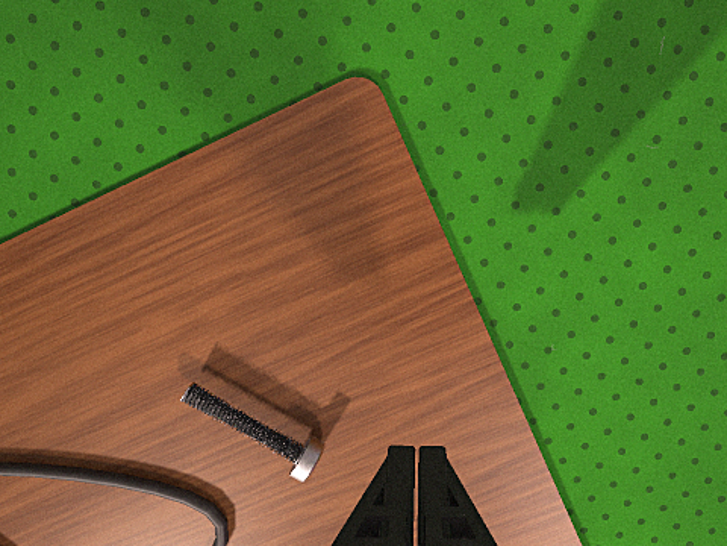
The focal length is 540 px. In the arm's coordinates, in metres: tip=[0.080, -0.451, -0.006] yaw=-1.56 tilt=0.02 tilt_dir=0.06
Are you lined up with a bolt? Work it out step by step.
Bolt: pixel (258, 431)
Going straight down, the gripper lands at: (418, 386)
Error right in the picture ~ -0.055 m
Error up in the picture ~ -0.013 m
Picture right, in the arm's axes = (cos(yaw), sin(yaw)) = (cos(-1.56), sin(-1.56)) = (0.011, -1.000)
Picture up, in the arm's axes = (-sin(yaw), cos(yaw)) = (1.000, 0.011)
Move = error right * picture right + error up * picture up = -0.055 * (0.011, -1.000) + (-0.013) * (1.000, 0.011) = (-0.014, 0.055) m
Target = tip + move = (0.080, -0.451) + (-0.014, 0.055) = (0.066, -0.396) m
Distance to move = sqrt((-0.014)**2 + 0.055**2) = 0.057 m
Lined up (within 0.02 m)? 0.057 >= 0.02, so no
